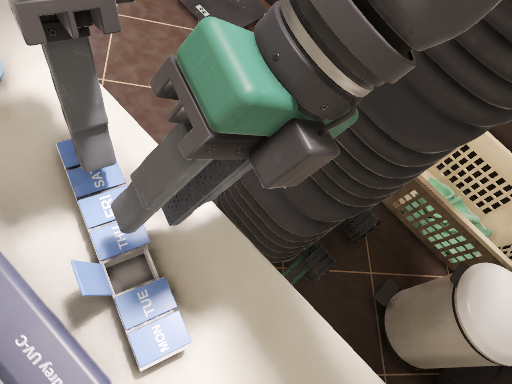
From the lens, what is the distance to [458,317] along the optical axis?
0.98 metres

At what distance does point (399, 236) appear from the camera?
1457 mm

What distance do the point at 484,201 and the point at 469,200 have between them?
0.05 meters

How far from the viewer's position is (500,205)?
5.143 feet

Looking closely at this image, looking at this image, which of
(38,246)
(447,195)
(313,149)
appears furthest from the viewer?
(447,195)

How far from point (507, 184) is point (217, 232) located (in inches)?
56.32

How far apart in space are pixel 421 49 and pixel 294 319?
0.809 ft

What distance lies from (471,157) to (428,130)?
1.15 metres

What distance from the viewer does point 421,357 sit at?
1159mm

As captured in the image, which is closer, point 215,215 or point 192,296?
point 192,296

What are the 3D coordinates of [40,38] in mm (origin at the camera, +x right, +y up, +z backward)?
(-104, 74, -196)

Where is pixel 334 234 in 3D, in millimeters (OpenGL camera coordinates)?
(269, -146, -1388)

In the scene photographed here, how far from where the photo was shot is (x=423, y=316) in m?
1.10

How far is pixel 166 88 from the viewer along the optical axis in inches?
7.66

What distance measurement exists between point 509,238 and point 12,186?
161.2 cm

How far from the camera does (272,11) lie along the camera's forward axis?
186 millimetres

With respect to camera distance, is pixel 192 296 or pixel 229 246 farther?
pixel 229 246

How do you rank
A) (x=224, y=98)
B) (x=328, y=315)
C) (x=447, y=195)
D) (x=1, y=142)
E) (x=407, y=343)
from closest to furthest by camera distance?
1. (x=224, y=98)
2. (x=1, y=142)
3. (x=407, y=343)
4. (x=328, y=315)
5. (x=447, y=195)

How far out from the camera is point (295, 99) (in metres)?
0.19

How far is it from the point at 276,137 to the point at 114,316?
8.00 inches

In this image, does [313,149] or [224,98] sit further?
[313,149]

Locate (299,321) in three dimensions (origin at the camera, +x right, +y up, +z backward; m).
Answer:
(0.037, -0.112, -0.349)

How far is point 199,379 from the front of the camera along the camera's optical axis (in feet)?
1.01
